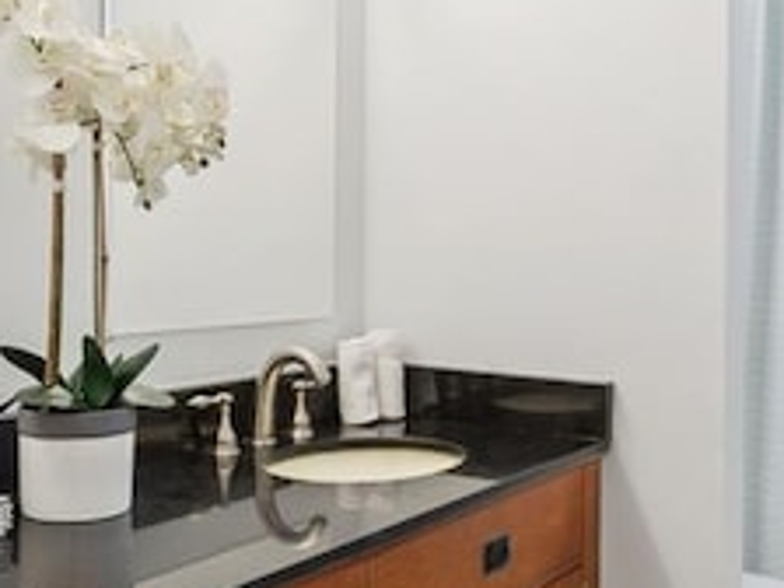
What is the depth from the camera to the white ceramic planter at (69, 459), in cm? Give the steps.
Opposite edges: (17, 464), (136, 464)
Actual size parallel to the image plane ~ 15.2 cm
Apparent size = 136 - 17 = 119 px
Focal length ~ 1110 px
Depth = focal length * actual size / apparent size = 1110 * 15.2 / 119 = 141.8 cm
